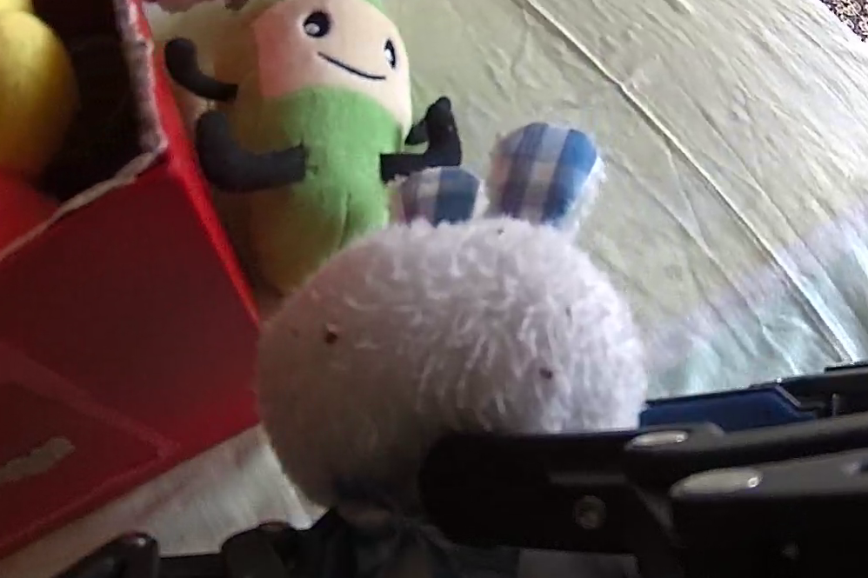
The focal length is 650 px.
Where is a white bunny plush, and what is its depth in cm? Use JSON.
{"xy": [449, 322], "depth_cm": 10.7}
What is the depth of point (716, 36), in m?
0.329
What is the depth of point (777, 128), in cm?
30.2
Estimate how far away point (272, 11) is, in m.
0.206
